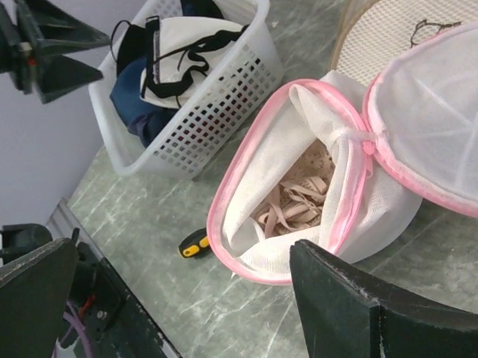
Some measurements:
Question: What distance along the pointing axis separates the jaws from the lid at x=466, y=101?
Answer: Approx. 16.5 cm.

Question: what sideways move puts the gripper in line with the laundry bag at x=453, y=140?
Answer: For the laundry bag at x=453, y=140: 19.9 cm to the right.

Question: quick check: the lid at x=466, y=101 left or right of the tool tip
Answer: That's right.

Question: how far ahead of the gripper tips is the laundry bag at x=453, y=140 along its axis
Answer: 13.9 cm along the approach axis.

